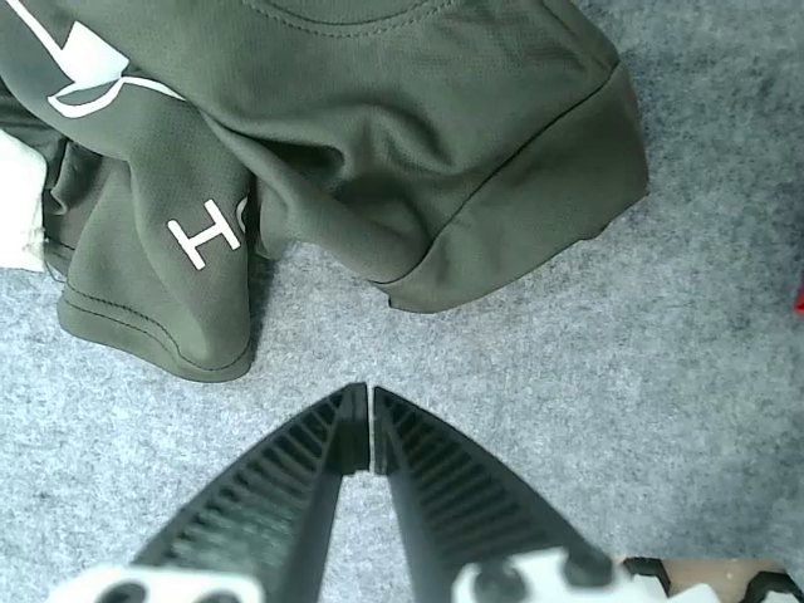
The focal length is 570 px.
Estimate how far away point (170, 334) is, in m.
0.231
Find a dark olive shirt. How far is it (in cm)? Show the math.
Location: (378, 140)
Opposite edges: (45, 190), (645, 190)
Size in the image = 645 - 45 = 600 px
Real size ≈ 21.2 cm
Depth = focal length × real size / size in the image = 570 × 21.2 / 600 = 20.1 cm
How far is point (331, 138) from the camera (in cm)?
17.3
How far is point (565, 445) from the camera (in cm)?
24.0
